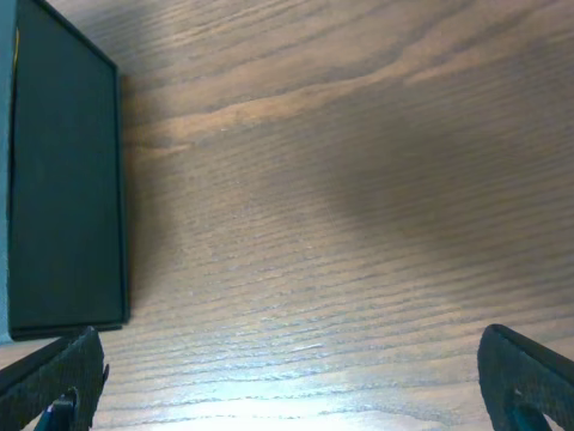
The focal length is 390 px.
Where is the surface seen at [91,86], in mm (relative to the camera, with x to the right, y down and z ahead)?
(-124, -81, 242)

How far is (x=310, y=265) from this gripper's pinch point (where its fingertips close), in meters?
0.12

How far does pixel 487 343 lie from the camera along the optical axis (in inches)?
3.55

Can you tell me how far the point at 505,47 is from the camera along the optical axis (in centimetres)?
21.6

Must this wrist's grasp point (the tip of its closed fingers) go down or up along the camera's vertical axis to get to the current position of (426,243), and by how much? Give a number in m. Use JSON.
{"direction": "up", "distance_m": 0.020}

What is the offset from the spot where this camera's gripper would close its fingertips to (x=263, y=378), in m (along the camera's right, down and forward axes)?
(-0.012, 0.054, 0.114)

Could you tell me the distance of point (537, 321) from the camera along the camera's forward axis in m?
0.18

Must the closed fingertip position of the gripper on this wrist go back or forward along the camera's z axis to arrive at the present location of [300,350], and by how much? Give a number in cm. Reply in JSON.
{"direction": "forward", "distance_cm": 11.3}

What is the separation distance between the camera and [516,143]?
20.4 cm

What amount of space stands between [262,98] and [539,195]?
0.16 meters

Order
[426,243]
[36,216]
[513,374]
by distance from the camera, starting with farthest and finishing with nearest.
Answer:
[426,243], [36,216], [513,374]

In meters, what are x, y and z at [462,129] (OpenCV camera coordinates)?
(0.096, -0.047, 0.212)

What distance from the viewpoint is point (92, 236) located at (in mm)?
218

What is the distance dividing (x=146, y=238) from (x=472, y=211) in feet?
0.62

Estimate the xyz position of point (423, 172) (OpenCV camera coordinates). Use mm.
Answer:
(75, -23, 212)

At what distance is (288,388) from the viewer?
0.20 m

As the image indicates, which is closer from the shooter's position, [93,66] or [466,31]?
[466,31]

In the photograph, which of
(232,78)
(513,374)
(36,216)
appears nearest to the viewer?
(513,374)

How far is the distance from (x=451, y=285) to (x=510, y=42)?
0.460 feet

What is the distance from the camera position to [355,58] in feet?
0.77

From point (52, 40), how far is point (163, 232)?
125 mm

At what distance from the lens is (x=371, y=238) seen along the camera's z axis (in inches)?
8.32

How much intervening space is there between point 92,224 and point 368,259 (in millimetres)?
156

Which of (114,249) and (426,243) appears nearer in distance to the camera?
(426,243)

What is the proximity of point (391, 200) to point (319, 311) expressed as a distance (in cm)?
7.2

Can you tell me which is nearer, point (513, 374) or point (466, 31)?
point (513, 374)

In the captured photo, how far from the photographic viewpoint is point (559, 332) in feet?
0.60
